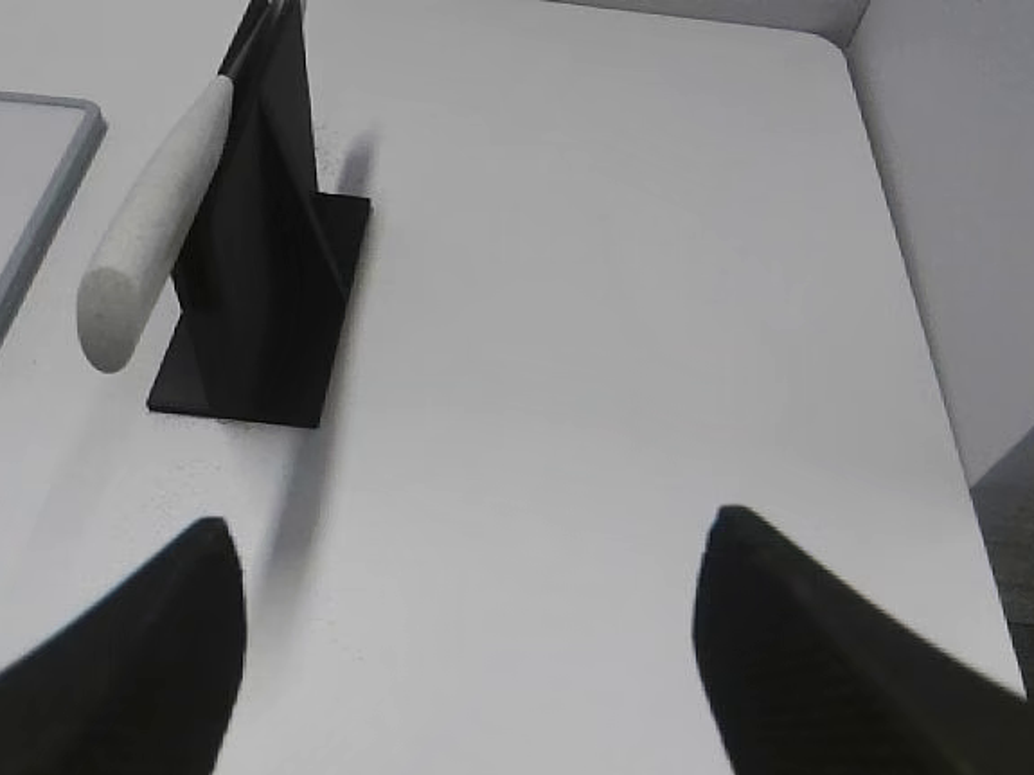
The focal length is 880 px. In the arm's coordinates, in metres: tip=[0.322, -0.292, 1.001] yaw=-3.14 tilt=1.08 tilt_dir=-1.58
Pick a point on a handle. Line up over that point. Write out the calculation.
Handle: pixel (151, 234)
Where the gripper would land: below the image
Error right in the image ≈ -0.095 m
Error up in the image ≈ 0.154 m
Image right, in the arm's axes = (cos(yaw), sin(yaw)) = (cos(-3.14), sin(-3.14)) = (-1.000, -0.002)
Image up, in the arm's axes = (-sin(yaw), cos(yaw)) = (0.002, -1.000)
Move = error right × image right + error up × image up = -0.095 × (-1.000, -0.002) + 0.154 × (0.002, -1.000) = (0.095, -0.154) m
Goal = tip + move = (0.322, -0.292) + (0.095, -0.154) = (0.417, -0.446) m
Length of the move = √(0.095² + (-0.154)²) = 0.181 m
Lined up already (within 0.02 m)? 0.181 ≥ 0.02, so no
